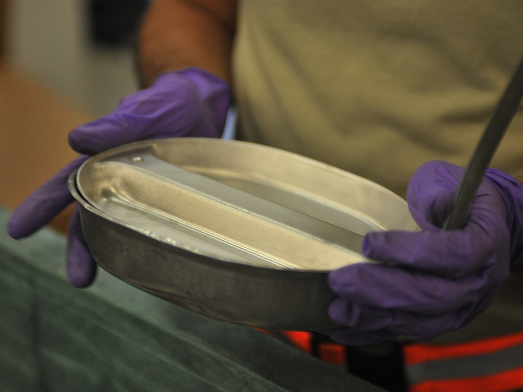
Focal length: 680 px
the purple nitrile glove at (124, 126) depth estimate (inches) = 17.5
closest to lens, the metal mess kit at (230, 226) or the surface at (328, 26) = metal mess kit at (230, 226)
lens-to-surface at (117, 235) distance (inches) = 12.7
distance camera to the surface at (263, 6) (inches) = 21.2
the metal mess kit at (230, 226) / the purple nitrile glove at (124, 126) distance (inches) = 4.8
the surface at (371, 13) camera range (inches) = 19.2
